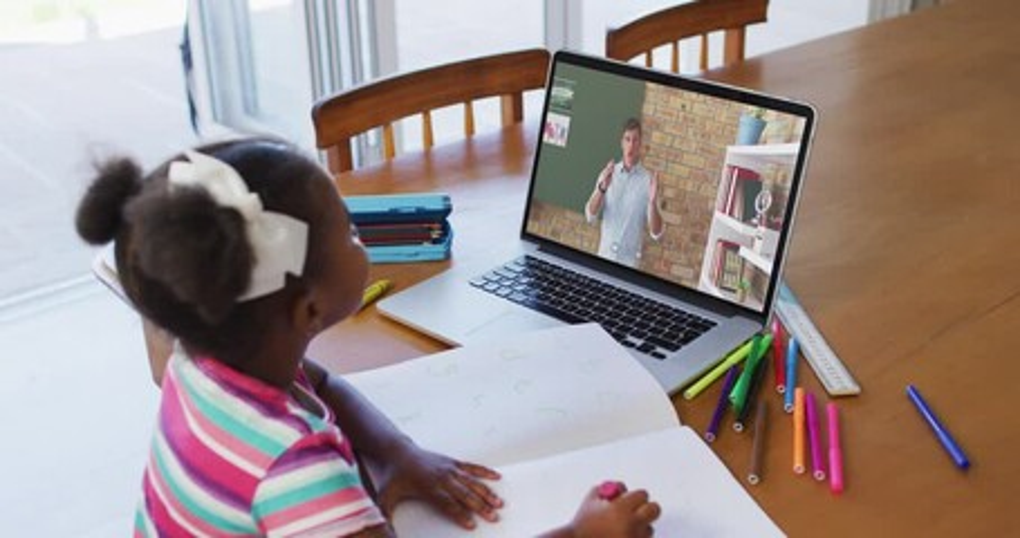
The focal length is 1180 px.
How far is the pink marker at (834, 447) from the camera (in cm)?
97.5
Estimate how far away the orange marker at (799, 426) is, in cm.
101.4
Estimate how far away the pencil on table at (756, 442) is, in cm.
99.3
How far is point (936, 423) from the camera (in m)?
1.017
